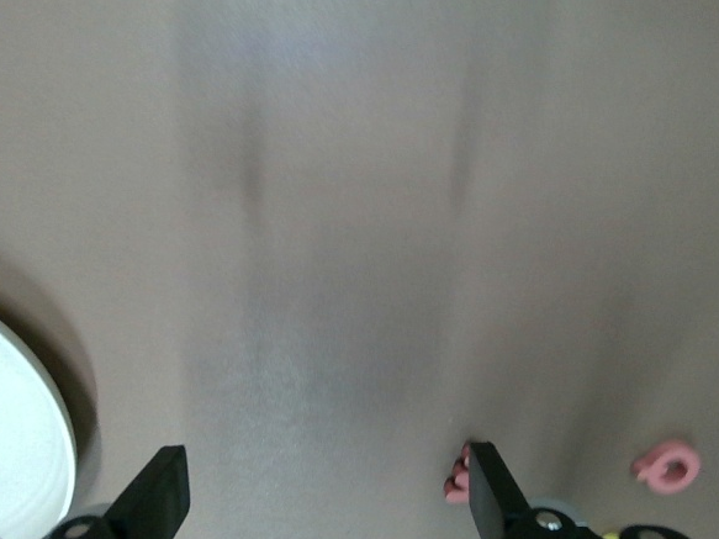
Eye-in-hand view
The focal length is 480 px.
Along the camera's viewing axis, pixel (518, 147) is 224 mm out.
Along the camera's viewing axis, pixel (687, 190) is 237 mm out.
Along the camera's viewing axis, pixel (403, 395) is 263 mm out.
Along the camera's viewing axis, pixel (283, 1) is 198 mm out.
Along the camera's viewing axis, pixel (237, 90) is 208 mm out.
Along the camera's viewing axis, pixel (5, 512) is 258 mm out.
